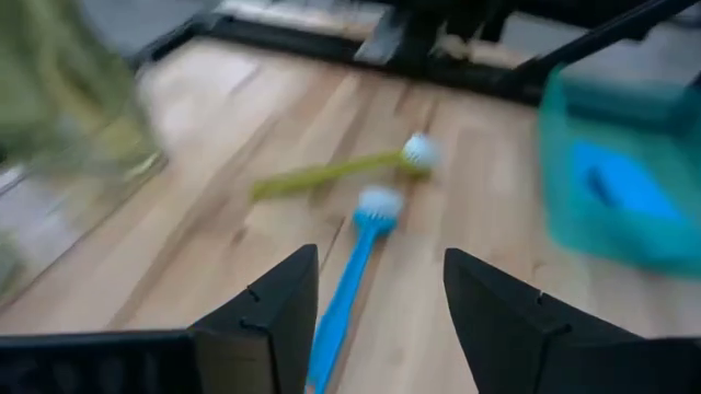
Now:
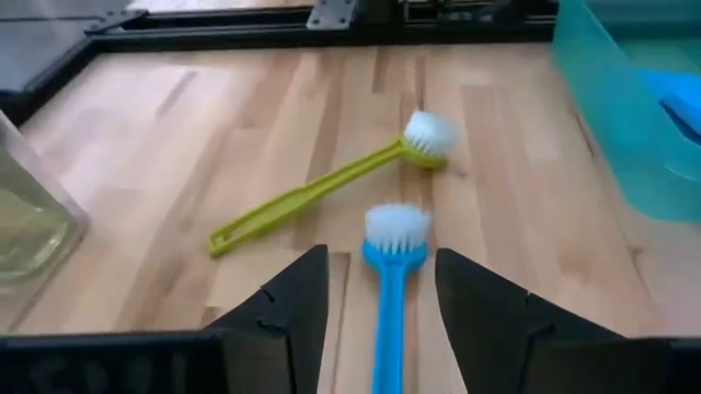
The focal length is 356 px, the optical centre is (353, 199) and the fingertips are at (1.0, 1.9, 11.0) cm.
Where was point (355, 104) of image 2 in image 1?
[377, 120]
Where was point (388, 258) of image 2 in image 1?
[367, 221]
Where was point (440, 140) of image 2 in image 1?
[427, 157]
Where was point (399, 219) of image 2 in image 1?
[381, 199]
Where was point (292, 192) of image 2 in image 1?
[316, 170]
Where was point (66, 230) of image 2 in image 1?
[155, 157]
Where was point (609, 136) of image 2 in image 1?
[549, 185]
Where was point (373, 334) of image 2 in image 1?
[346, 268]
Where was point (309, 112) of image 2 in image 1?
[342, 117]
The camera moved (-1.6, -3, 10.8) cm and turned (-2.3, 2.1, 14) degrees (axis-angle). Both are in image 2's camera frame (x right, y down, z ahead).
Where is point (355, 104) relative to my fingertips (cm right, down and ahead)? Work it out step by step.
Match in image 1: (377, 120)
Lens distortion: small
Without the rotation = (377, 120) rotated by (2.3, -2.1, -14) degrees = (342, 103)
Shift in x = 342 - 355 = -13 px
Pixels from centre = 342 - 353 = -11 px
Depth = (focal length * move right - pixels from centre * move ahead) / shift = (356 * (-1.6) - (-11) * 10.8) / (-13) = (-569.6 - (-118.8)) / (-13) = -450.8 / (-13) = 34.7 cm
Right of the camera = (x - centre x) * depth / focal length = (355 - 353) * 34.7 / 356 = 0.2 cm
Down from the camera = (y - centre y) * depth / focal length = (104 - 199) * 34.7 / 356 = -9.3 cm
From the fingertips = (right, down, depth) - fingertips = (0.2, -9.3, 34.7) - (1.0, 1.9, 11.0) = (-0.8, -11.2, 23.7) cm
Would closing now pinch that exact spot? no
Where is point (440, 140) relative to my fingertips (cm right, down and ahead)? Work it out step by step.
Match in image 1: (427, 157)
Lens distortion: small
Without the rotation = (427, 157) rotated by (2.3, -2.1, -14) degrees = (400, 128)
Shift in x = 400 - 440 = -40 px
Pixels from centre = 400 - 353 = 47 px
Depth = (focal length * move right - pixels from centre * move ahead) / shift = (356 * (-1.6) - 47 * 10.8) / (-40) = (-569.6 - 507.6) / (-40) = -1077.2 / (-40) = 26.9 cm
Right of the camera = (x - centre x) * depth / focal length = (440 - 353) * 26.9 / 356 = 6.6 cm
Down from the camera = (y - centre y) * depth / focal length = (140 - 199) * 26.9 / 356 = -4.5 cm
From the fingertips = (right, down, depth) - fingertips = (6.6, -4.5, 26.9) - (1.0, 1.9, 11.0) = (5.6, -6.4, 15.9) cm
Would closing now pinch that exact spot? no
